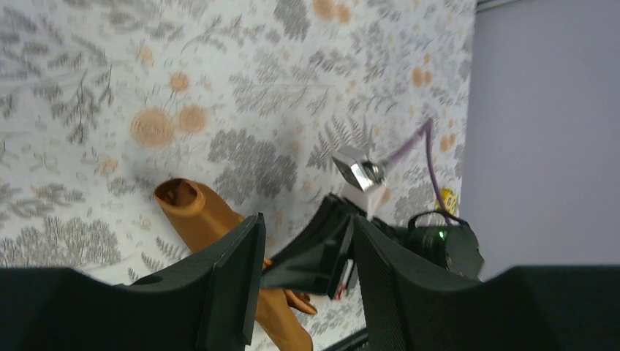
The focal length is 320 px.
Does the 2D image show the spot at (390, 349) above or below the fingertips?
below
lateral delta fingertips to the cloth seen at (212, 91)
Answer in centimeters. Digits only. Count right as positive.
-10.6
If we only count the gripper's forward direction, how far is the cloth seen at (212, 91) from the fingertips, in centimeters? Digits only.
21.1
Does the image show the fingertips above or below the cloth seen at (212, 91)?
below
